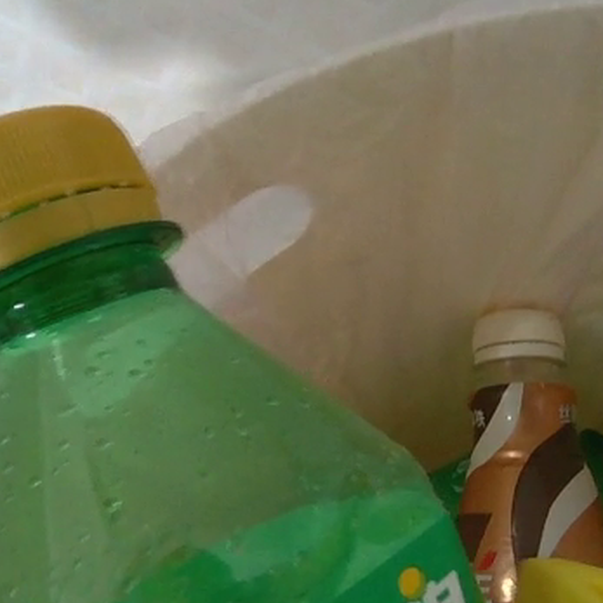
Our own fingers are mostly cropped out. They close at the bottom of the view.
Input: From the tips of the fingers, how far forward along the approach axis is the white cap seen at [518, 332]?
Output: 6.1 in along the approach axis.
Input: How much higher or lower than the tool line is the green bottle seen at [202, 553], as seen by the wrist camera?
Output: Should be 0.9 in up.
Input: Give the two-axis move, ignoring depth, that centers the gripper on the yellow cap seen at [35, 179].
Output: Move 1.0 in to the left and 2.1 in up to align with the yellow cap seen at [35, 179].
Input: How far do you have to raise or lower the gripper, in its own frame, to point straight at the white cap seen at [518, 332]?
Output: The TCP, moving up or down in the gripper's frame to center on the white cap seen at [518, 332], needs to go 1.3 in down.
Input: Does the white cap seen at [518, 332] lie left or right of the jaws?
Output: My answer: right.
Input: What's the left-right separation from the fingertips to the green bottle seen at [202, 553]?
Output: Something like 0.2 in to the left.
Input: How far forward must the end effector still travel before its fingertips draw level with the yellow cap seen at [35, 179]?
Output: Close to 0.4 in.
